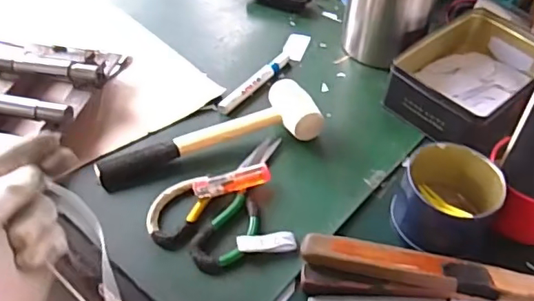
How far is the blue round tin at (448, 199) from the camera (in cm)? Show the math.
Endpoints: (466, 147), (427, 252)
True size ≈ 11.4 cm
Apparent size = sqrt((466 - 427)^2 + (252 - 147)^2) = 112 px
Focal length ≈ 530 px
Distance = focal length * true size / apparent size = 530 * 11.4 / 112 = 53.9 cm
